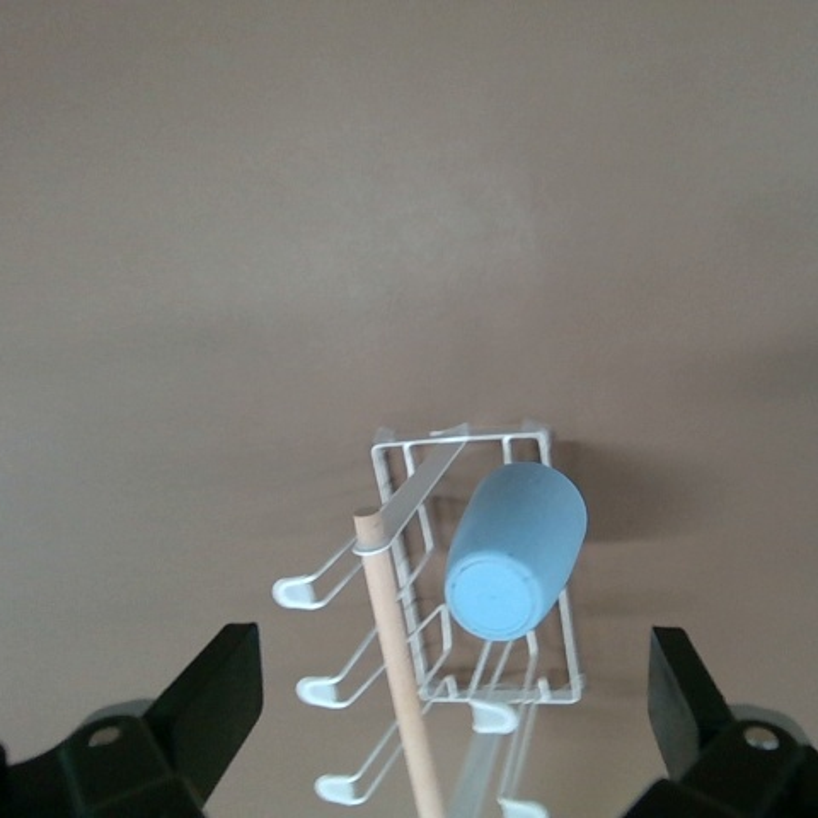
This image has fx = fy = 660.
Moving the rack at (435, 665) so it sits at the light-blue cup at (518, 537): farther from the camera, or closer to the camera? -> closer
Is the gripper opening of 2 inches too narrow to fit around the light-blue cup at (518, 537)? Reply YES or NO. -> YES.
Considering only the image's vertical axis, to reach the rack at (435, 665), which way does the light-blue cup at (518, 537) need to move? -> down
